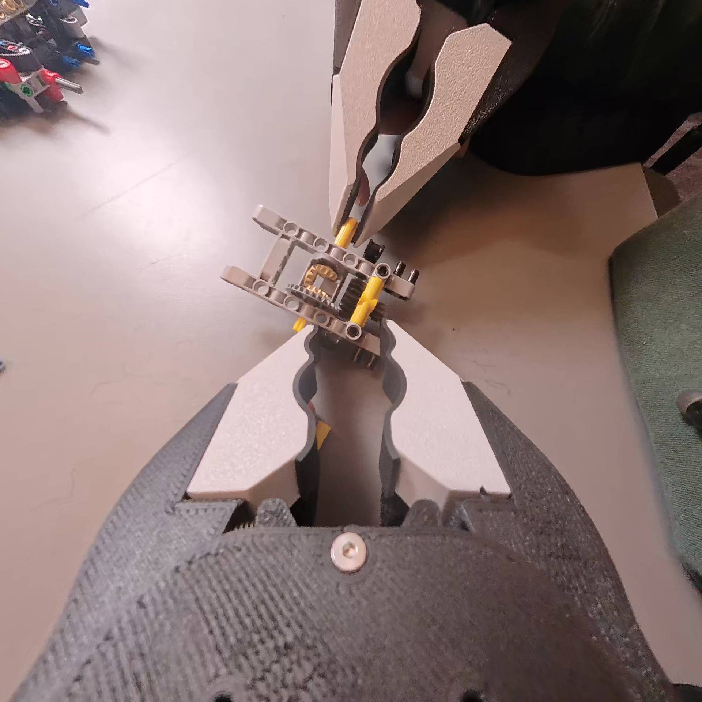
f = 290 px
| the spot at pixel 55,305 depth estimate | 0.15m |
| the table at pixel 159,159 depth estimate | 0.19m |
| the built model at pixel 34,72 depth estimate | 0.18m |
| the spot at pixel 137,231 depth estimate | 0.17m |
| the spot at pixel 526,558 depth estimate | 0.05m |
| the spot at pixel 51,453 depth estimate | 0.13m |
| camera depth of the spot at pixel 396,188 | 0.14m |
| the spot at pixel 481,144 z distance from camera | 0.22m |
